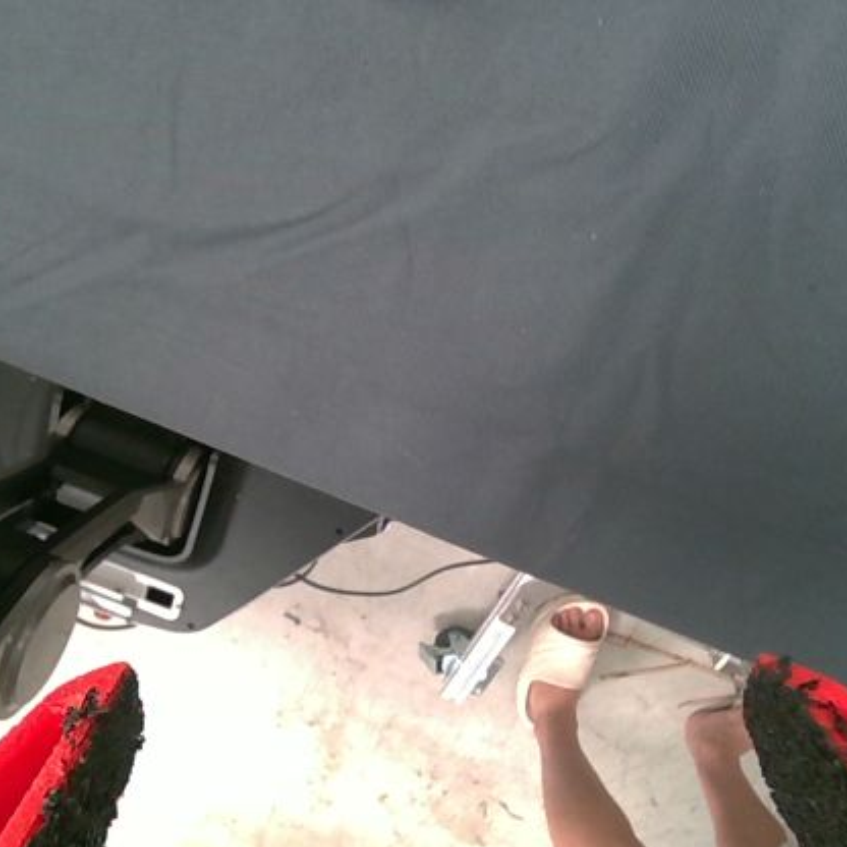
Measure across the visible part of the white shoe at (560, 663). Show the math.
Physical size ≈ 9.8 cm
Endpoints: (530, 651), (586, 674)
Apparent size = √((586 − 530)² + (674 − 651)²) = 61 px
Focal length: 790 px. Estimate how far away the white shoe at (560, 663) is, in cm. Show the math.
Distance from the camera = focal length × physical size ÷ apparent size = 790 × 9.8 ÷ 61 = 126.9 cm
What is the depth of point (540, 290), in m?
0.253
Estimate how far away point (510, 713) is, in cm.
159.0
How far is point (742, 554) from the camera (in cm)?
28.7
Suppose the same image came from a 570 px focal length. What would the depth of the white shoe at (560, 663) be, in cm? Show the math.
Distance from the camera = focal length × physical size ÷ apparent size = 570 × 9.8 ÷ 61 = 91.6 cm
